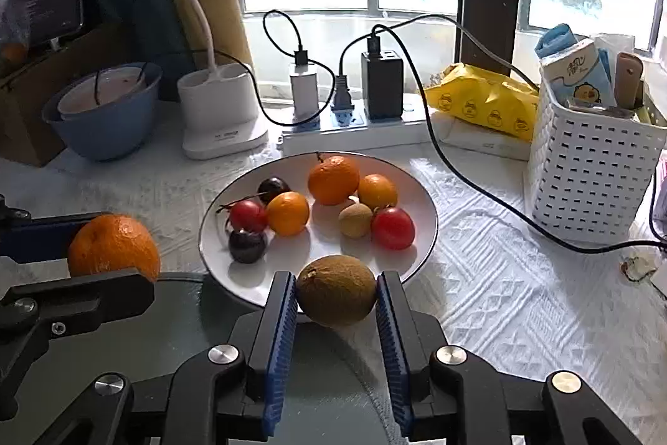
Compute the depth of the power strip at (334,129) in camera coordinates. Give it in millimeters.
391
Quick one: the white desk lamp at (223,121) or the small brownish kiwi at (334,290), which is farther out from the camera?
white desk lamp
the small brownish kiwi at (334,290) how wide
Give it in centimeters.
2.4
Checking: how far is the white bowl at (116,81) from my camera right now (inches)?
17.4
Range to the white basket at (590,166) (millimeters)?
229
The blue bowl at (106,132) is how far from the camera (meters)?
0.373
